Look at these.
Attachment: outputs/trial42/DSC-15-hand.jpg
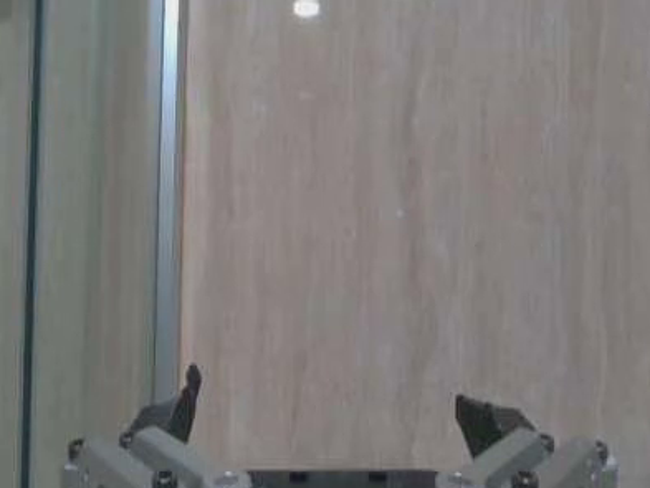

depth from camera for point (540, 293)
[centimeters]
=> 83 cm
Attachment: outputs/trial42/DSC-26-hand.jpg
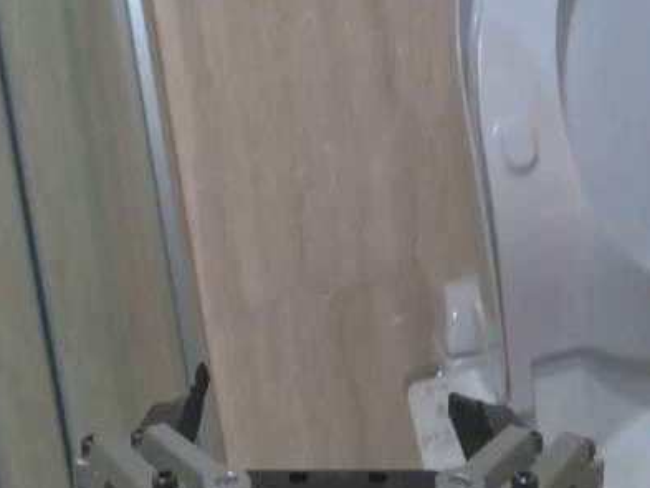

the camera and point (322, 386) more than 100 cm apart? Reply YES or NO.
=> NO
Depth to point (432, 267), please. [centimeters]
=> 84 cm
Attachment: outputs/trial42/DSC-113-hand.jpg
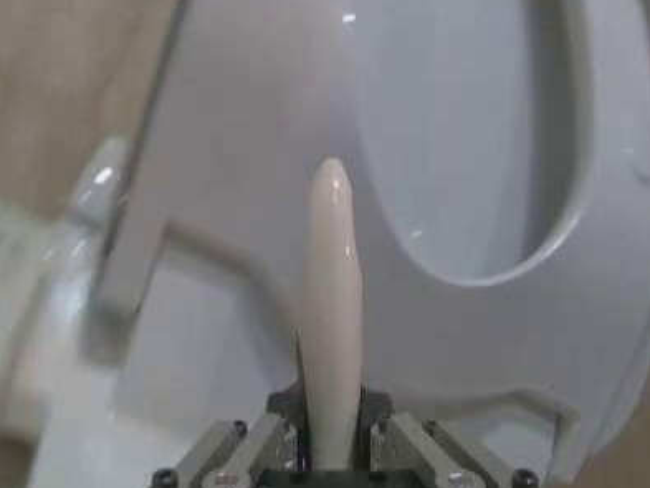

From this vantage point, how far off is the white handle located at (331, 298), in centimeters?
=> 16 cm
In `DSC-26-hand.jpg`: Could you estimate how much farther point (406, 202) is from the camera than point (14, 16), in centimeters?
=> 34 cm
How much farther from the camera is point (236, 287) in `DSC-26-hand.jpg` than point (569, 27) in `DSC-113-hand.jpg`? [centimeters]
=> 40 cm
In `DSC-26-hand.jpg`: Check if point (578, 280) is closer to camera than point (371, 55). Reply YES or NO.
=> YES
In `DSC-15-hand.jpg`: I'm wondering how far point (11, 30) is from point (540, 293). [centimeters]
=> 73 cm
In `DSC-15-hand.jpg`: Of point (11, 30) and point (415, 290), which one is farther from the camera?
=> point (415, 290)
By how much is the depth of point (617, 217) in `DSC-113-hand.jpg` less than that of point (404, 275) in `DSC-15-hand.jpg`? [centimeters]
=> 43 cm
